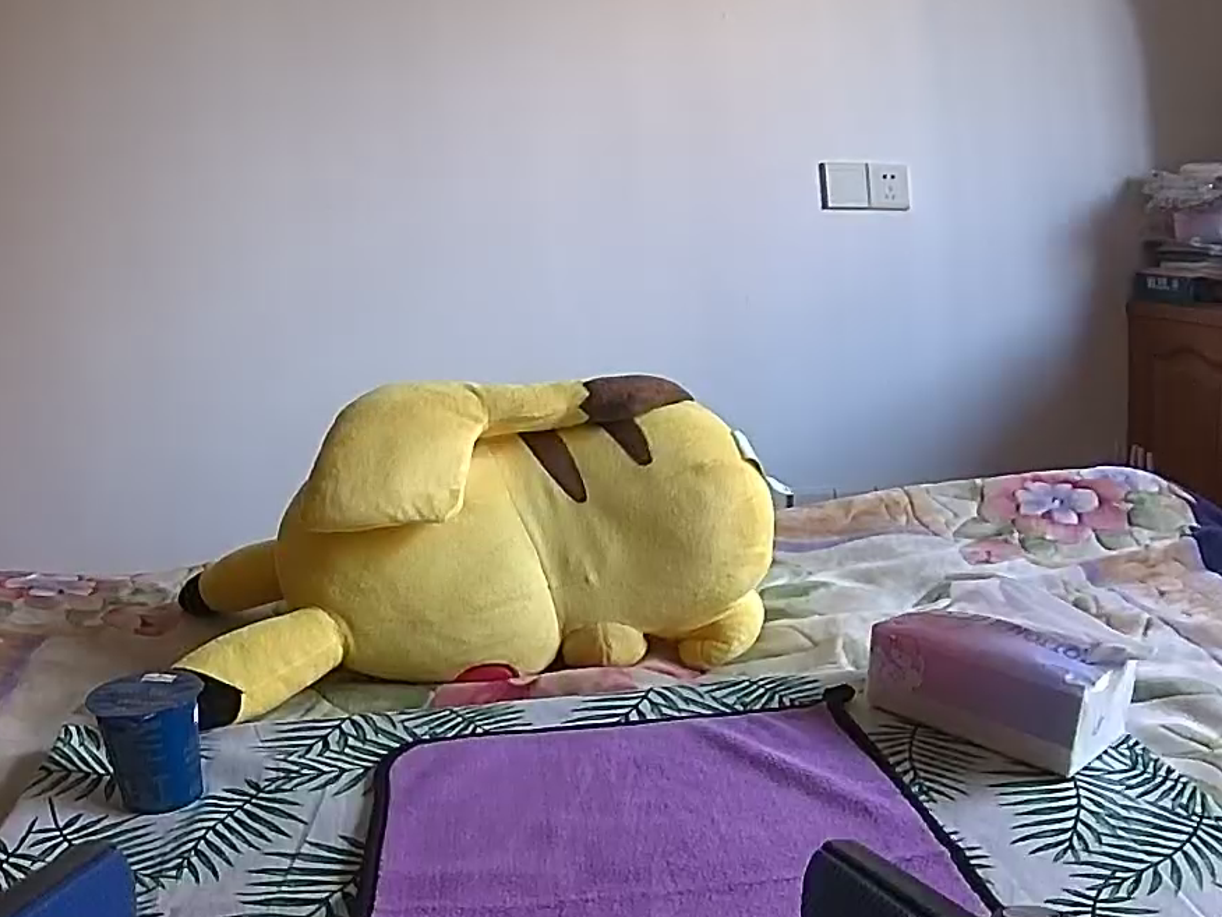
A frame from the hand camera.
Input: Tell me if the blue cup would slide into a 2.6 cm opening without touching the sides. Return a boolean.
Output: False
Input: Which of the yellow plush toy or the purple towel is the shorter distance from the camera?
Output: the purple towel
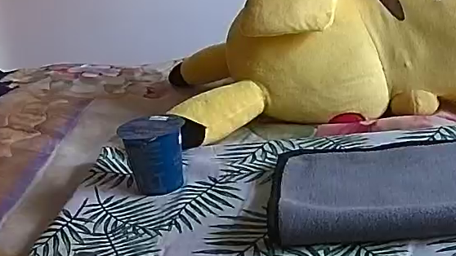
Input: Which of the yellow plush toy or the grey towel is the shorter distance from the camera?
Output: the grey towel
